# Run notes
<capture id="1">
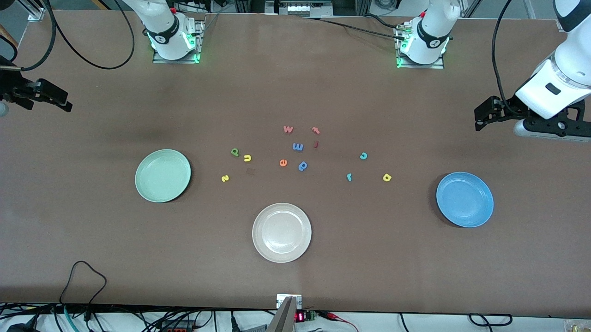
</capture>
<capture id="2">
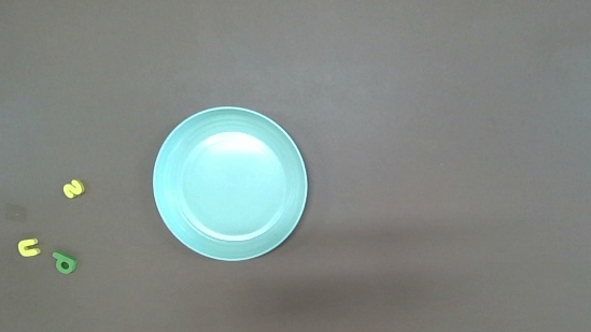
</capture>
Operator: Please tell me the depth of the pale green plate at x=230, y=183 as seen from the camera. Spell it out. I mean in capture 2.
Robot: Fifty-six centimetres
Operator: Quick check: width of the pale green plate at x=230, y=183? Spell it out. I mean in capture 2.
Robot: Twenty centimetres
